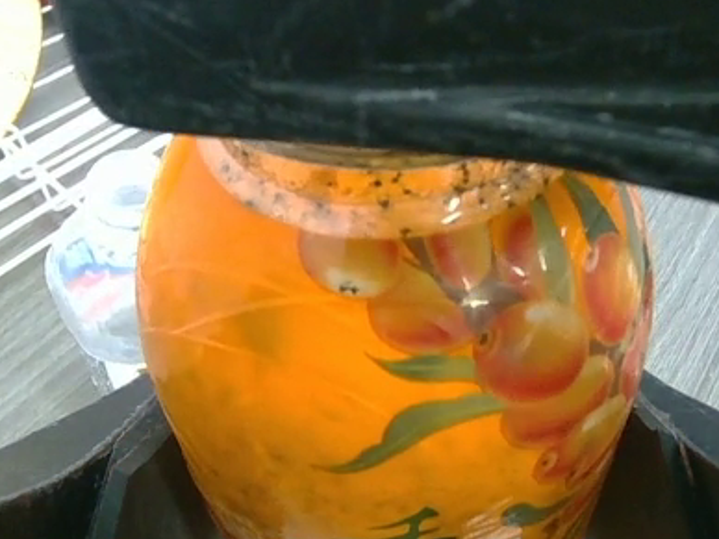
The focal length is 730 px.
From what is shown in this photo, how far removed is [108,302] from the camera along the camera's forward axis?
0.25m

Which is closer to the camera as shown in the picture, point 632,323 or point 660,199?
point 632,323

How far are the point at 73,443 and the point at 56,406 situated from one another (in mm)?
323

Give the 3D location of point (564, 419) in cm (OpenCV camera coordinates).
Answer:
(2.3, 1.7, 8.0)

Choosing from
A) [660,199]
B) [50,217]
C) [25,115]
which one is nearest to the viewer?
[50,217]

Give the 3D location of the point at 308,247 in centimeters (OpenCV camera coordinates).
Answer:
(-0.5, -0.2, 7.1)

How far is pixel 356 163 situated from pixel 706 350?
1.541ft

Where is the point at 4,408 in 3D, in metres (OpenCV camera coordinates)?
(-0.179, 0.070, 0.383)

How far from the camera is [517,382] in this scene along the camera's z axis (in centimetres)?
7.5

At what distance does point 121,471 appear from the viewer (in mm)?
86

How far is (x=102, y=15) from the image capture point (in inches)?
1.68

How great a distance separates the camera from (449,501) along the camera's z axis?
0.08 m

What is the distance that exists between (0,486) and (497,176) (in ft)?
0.19

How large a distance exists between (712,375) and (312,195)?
0.46 m

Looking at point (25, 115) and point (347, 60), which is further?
point (25, 115)

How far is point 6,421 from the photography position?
38.0cm

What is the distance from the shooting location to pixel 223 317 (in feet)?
0.25

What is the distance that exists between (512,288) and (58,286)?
225 mm

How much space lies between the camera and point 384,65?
1.60 inches

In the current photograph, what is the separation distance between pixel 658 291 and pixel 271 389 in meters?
0.47

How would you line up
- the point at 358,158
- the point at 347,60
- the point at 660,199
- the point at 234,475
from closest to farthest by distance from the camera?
the point at 347,60 < the point at 358,158 < the point at 234,475 < the point at 660,199

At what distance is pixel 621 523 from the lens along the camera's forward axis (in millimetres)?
100
